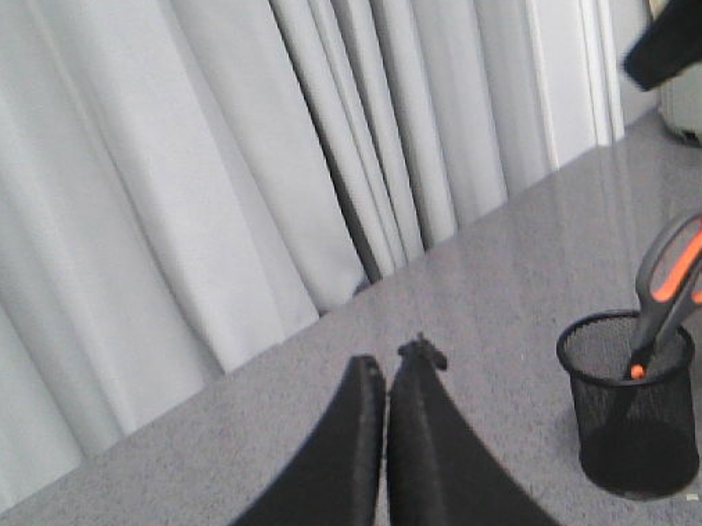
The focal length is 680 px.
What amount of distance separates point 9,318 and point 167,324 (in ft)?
0.468

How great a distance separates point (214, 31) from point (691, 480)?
572 millimetres

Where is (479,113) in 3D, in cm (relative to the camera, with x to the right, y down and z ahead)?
(17.9, -20.9, 93.7)

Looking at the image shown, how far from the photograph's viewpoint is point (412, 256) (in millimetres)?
911

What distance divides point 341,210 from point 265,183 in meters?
0.130

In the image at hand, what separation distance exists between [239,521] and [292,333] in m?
0.735

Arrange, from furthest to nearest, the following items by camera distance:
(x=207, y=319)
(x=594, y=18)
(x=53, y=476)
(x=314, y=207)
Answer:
(x=594, y=18) → (x=314, y=207) → (x=207, y=319) → (x=53, y=476)

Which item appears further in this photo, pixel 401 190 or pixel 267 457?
pixel 401 190

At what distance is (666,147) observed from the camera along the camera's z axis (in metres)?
1.030

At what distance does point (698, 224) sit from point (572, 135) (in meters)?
0.660

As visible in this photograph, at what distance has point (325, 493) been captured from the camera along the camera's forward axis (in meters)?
0.075

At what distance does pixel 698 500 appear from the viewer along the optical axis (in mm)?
456

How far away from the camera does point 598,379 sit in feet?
1.453

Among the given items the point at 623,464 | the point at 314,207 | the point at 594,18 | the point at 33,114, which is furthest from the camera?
the point at 594,18

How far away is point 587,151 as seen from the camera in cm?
109.7

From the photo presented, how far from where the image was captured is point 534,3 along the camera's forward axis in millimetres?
946

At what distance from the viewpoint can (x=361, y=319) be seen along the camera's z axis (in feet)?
2.573

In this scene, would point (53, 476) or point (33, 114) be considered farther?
point (53, 476)

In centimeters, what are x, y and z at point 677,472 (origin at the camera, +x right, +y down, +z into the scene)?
(22.0, 14.0, 46.5)

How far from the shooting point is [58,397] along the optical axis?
2.191 ft

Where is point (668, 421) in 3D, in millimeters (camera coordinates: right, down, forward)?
(207, 103, 449)

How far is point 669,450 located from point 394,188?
1.586ft

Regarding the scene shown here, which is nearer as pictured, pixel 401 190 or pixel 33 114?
pixel 33 114
